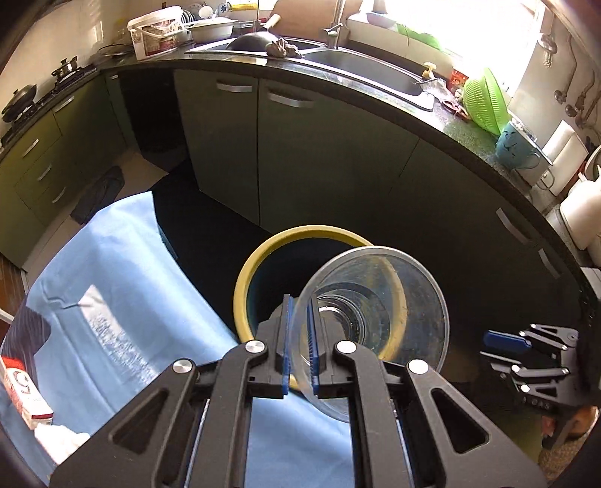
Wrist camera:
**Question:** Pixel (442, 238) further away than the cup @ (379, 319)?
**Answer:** yes

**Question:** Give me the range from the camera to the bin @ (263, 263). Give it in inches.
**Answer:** roughly 12.4 inches

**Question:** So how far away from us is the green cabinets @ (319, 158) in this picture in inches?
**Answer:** roughly 21.9 inches

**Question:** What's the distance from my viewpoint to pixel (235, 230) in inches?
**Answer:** roughly 40.3 inches

